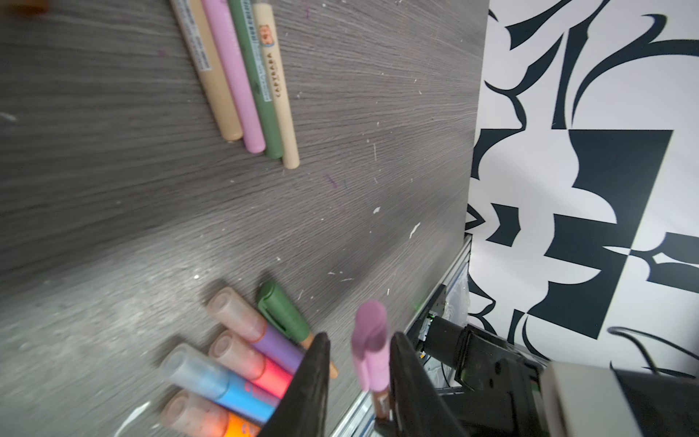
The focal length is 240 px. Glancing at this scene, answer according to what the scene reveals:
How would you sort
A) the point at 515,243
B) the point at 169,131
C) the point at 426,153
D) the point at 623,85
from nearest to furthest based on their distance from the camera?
1. the point at 169,131
2. the point at 426,153
3. the point at 623,85
4. the point at 515,243

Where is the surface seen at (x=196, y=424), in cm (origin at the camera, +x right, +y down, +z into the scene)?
(-8.6, 10.6, 12.8)

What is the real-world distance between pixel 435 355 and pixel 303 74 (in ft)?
1.400

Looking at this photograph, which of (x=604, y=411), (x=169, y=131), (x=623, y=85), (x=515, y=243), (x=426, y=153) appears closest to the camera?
(x=604, y=411)

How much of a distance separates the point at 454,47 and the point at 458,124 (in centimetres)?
11.3

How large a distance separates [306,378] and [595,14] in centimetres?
65.5

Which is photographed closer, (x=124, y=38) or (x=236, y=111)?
(x=124, y=38)

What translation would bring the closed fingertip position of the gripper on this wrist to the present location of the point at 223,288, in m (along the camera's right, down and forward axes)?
(-0.078, -0.008, 0.048)

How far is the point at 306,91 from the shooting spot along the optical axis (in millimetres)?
164

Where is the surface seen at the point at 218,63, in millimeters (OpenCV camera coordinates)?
(-65, -63, 112)

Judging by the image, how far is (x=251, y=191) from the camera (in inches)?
5.71

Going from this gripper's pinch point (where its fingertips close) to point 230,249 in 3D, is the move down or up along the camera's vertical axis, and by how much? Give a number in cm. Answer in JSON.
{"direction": "up", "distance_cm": 2.9}

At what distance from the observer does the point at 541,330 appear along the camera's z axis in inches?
24.45

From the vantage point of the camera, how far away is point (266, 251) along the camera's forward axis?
160 mm

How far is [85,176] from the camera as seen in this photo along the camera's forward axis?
0.092 m

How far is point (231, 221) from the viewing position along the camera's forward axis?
13.9 cm

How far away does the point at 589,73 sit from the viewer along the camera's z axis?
1.453ft

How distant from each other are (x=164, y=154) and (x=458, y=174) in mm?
461

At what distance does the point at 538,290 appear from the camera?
0.599 meters

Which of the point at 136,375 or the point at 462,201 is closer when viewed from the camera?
the point at 136,375

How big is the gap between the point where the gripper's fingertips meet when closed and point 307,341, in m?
0.113

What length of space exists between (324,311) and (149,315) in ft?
0.424

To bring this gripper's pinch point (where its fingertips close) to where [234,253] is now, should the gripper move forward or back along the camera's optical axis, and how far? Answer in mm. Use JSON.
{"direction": "forward", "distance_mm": 49}

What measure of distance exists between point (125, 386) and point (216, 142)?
0.377 feet

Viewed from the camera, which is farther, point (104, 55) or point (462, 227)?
point (462, 227)

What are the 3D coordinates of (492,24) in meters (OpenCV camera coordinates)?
(0.277, -0.358, 0.507)

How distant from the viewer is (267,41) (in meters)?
0.128
